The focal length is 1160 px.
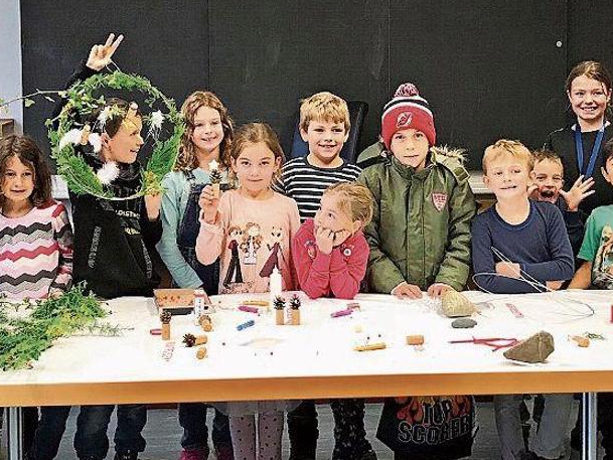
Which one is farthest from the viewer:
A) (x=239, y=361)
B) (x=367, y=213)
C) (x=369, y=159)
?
(x=369, y=159)

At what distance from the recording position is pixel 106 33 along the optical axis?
6.50 meters

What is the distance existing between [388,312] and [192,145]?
1092 millimetres

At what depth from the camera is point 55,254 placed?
4.01 m

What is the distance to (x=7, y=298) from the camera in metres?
3.92

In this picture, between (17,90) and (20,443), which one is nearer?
(20,443)

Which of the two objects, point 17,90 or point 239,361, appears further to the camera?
point 17,90

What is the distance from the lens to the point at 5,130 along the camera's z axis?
6.62 m

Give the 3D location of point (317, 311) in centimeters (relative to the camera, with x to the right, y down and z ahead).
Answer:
(4, 26, 378)

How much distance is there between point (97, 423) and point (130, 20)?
128 inches

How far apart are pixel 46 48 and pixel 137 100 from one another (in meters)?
0.58

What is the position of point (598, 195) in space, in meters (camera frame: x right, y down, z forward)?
(1.12, -0.13, 4.44)

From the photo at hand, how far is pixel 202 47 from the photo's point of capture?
6558 mm

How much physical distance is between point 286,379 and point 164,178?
1.38 m

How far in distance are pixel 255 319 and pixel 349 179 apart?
0.82 m

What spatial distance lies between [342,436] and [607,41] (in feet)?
11.3

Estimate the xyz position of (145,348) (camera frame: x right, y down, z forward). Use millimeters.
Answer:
(-461, 340, 3355)

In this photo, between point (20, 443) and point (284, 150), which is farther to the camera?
point (284, 150)

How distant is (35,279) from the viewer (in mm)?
3983

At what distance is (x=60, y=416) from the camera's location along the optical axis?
12.9 feet

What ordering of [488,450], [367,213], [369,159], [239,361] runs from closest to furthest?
[239,361], [367,213], [488,450], [369,159]

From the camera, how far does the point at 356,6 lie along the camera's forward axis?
256 inches

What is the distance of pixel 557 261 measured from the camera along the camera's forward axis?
4058 millimetres
